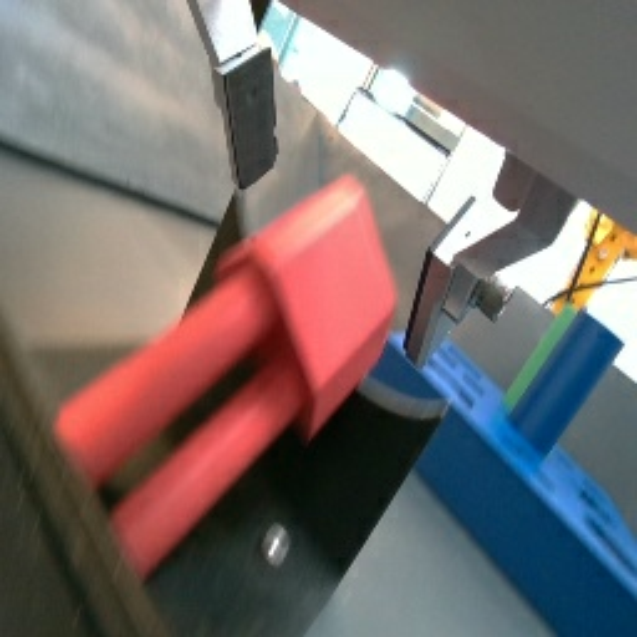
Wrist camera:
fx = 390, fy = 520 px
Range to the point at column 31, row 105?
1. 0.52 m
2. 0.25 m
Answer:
2
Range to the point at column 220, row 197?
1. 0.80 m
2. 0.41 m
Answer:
2
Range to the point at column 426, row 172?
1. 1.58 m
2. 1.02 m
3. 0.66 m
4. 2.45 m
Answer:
4
